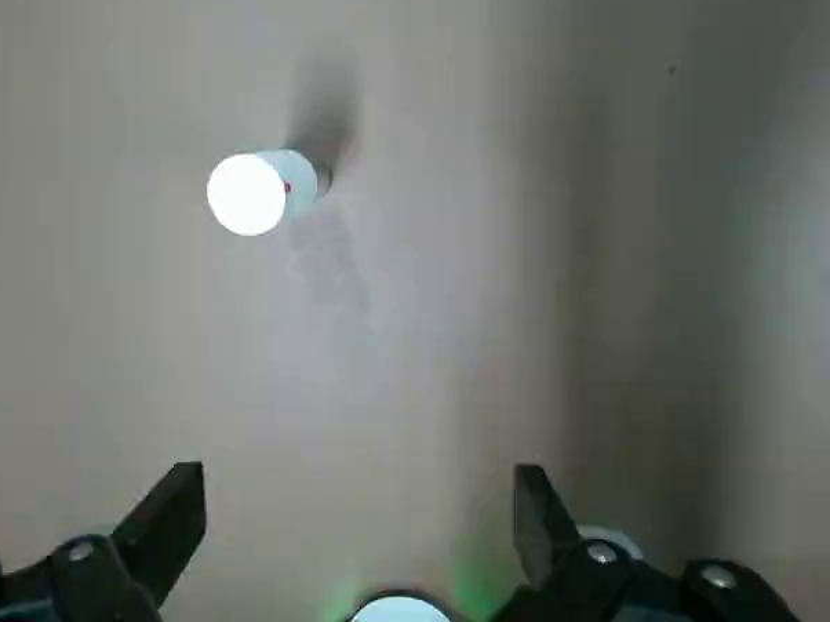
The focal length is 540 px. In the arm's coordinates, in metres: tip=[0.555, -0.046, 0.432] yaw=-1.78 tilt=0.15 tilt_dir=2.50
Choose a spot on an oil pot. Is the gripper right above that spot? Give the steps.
Oil pot: pixel (258, 189)
Going straight down, the gripper lands at: (416, 240)
Gap right in the picture ~ -0.112 m
Gap up in the picture ~ 0.065 m
Picture right, in the arm's axes = (cos(yaw), sin(yaw)) = (cos(-1.78), sin(-1.78)) = (-0.208, -0.978)
Picture up, in the arm's axes = (-sin(yaw), cos(yaw)) = (0.978, -0.208)
Move = gap right * picture right + gap up * picture up = -0.112 * (-0.208, -0.978) + 0.065 * (0.978, -0.208) = (0.087, 0.096) m
Goal = tip + move = (0.555, -0.046) + (0.087, 0.096) = (0.642, 0.050) m
Distance to move = sqrt(0.087**2 + 0.096**2) = 0.130 m
Lined up (within 0.02 m)? 0.130 >= 0.02, so no
